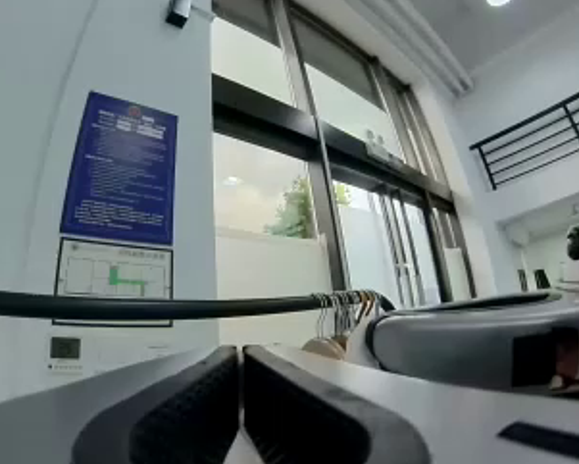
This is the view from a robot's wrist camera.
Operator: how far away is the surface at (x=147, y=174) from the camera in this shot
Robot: 76 cm
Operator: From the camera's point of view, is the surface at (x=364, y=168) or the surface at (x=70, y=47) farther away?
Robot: the surface at (x=364, y=168)
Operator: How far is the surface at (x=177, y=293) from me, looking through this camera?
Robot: 74 cm
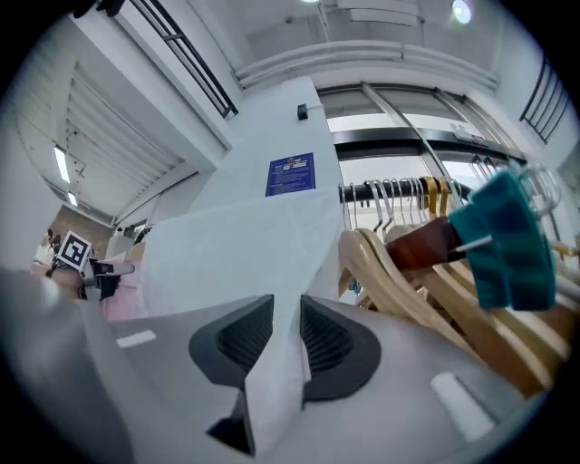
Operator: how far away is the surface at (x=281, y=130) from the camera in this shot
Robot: 103 cm
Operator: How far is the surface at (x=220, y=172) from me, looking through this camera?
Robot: 110 cm
